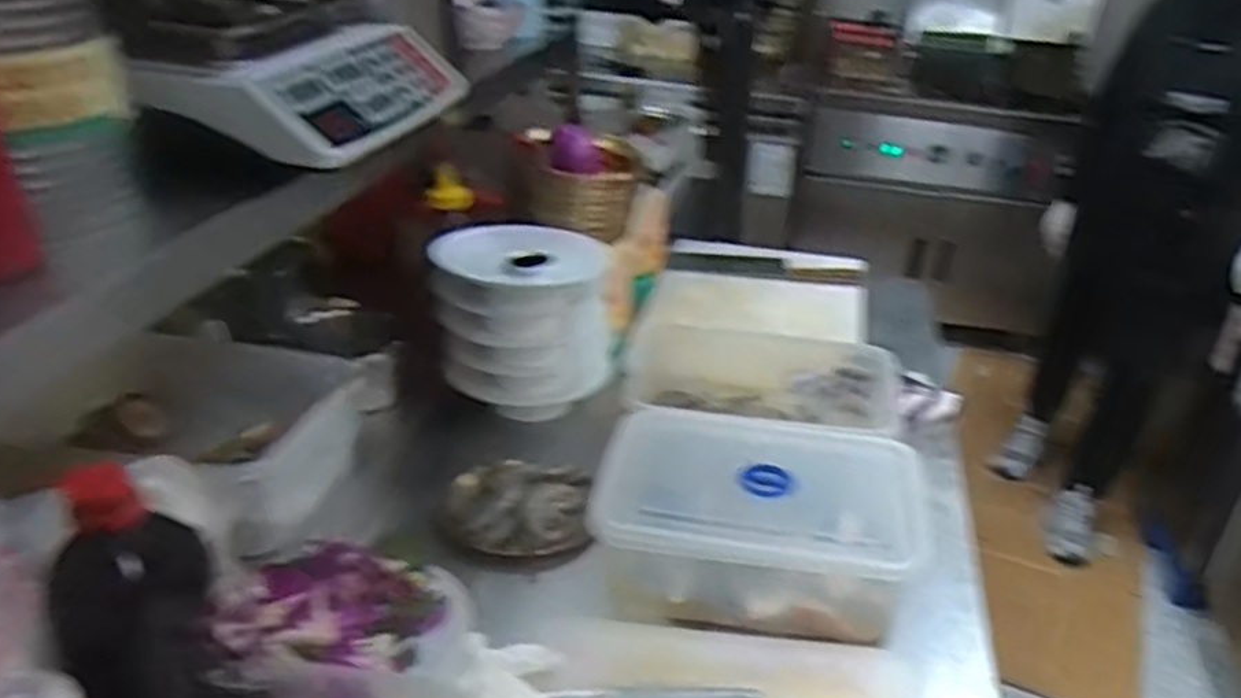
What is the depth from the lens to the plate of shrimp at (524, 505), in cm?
96.5
